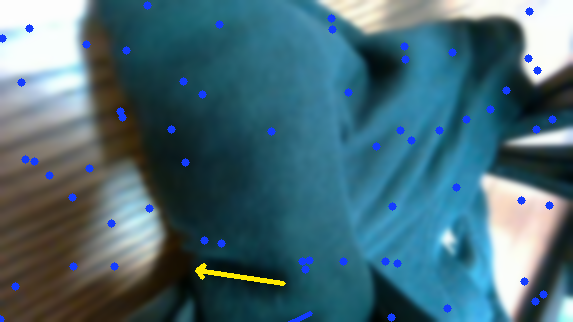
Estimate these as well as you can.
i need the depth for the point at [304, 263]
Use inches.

2.6

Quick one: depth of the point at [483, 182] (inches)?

8.6

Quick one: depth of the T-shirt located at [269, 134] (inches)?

2.5

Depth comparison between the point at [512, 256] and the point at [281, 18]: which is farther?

point at [512, 256]

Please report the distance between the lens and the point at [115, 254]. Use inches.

3.1

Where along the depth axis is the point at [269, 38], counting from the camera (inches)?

2.6

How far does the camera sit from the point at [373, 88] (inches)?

3.9

